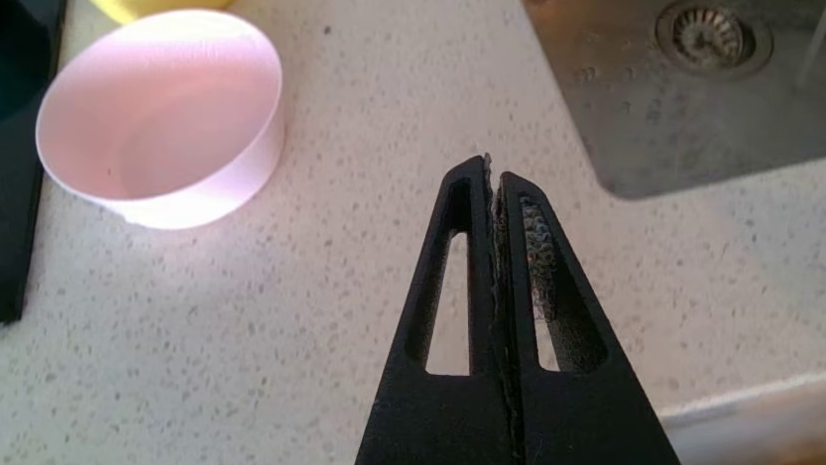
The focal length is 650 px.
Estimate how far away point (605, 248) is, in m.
0.310
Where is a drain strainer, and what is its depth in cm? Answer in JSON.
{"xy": [707, 41], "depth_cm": 64.4}
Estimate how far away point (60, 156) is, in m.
0.312
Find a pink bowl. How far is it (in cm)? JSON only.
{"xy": [161, 108], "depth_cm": 37.0}
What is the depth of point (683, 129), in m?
0.586
